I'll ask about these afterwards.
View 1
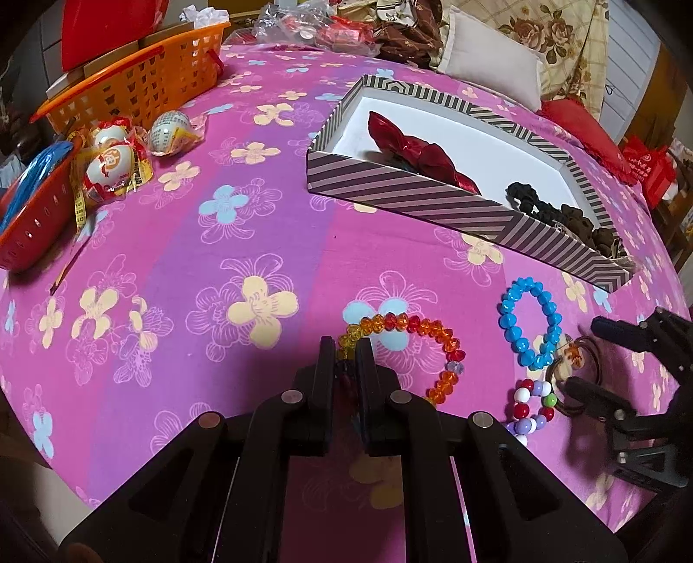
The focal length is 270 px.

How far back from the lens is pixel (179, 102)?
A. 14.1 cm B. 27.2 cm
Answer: B. 27.2 cm
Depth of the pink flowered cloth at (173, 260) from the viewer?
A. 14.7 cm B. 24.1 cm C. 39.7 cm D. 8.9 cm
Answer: A. 14.7 cm
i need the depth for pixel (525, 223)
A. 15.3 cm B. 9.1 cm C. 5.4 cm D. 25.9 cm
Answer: A. 15.3 cm
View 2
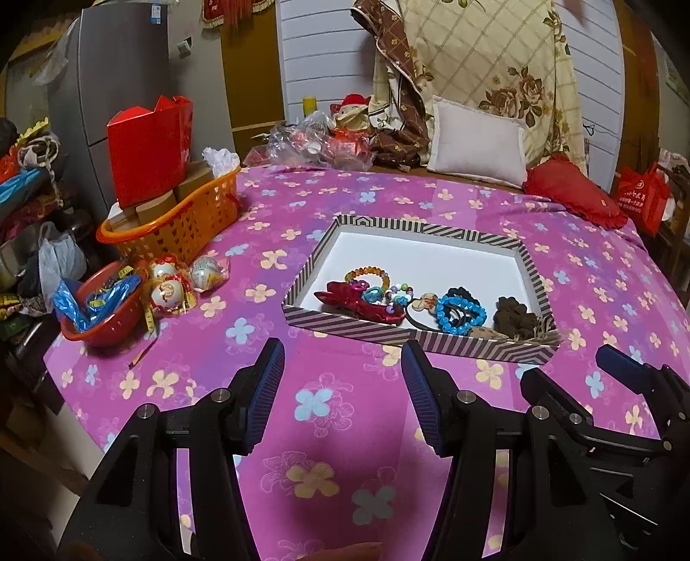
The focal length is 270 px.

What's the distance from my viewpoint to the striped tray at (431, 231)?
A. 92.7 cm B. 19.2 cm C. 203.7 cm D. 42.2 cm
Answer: D. 42.2 cm
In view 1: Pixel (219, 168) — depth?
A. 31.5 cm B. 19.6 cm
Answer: B. 19.6 cm
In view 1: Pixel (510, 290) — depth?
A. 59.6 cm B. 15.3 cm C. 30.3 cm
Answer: B. 15.3 cm
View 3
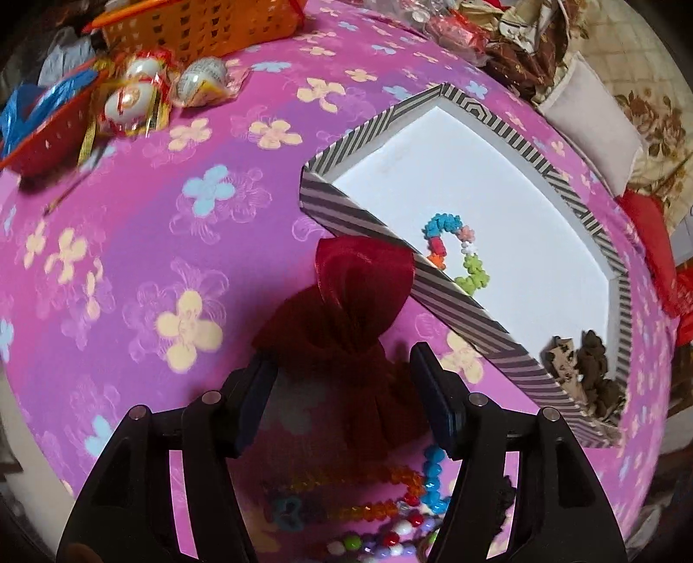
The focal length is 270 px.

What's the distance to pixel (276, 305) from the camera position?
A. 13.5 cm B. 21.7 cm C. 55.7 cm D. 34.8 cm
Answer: A. 13.5 cm
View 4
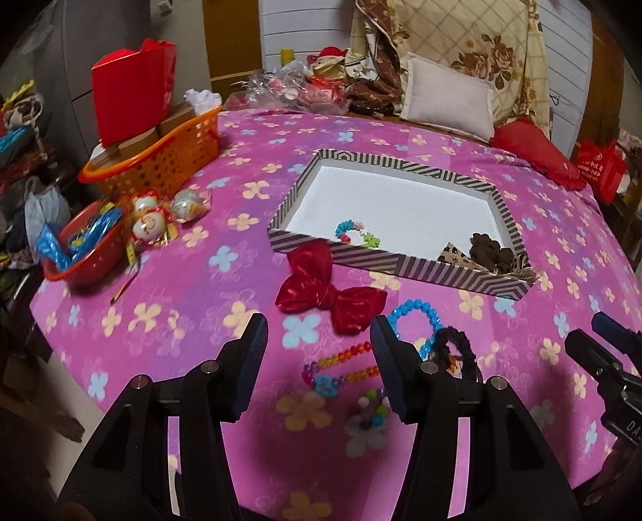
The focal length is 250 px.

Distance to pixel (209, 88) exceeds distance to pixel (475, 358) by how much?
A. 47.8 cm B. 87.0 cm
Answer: B. 87.0 cm
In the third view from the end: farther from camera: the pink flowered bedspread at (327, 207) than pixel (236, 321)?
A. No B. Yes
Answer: B. Yes
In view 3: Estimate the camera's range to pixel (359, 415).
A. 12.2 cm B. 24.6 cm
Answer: A. 12.2 cm
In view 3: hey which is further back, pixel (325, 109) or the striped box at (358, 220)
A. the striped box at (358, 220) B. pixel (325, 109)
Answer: B. pixel (325, 109)
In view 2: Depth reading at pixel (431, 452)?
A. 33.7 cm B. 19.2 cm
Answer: B. 19.2 cm
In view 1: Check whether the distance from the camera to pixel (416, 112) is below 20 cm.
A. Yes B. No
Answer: B. No
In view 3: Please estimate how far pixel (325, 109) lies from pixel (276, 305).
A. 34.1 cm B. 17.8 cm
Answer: B. 17.8 cm
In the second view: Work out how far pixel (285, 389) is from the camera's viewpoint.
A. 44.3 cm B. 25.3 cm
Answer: B. 25.3 cm
